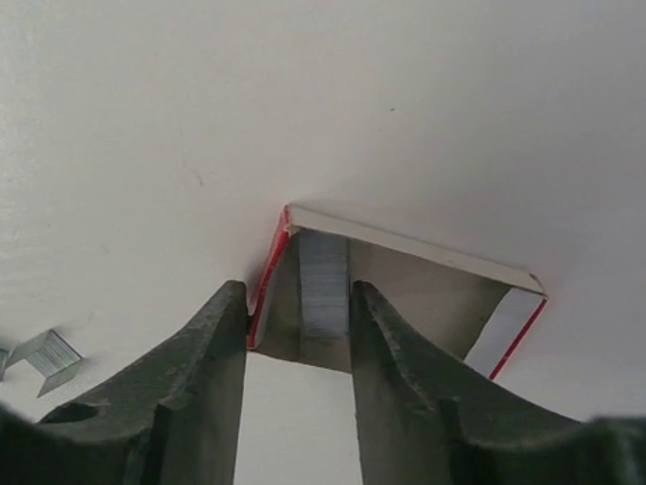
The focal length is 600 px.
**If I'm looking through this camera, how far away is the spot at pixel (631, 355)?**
17.5 cm

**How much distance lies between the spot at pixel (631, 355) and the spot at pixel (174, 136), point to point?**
14.0 cm

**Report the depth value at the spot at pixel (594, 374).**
17.8 cm

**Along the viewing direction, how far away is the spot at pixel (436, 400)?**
7.9 cm

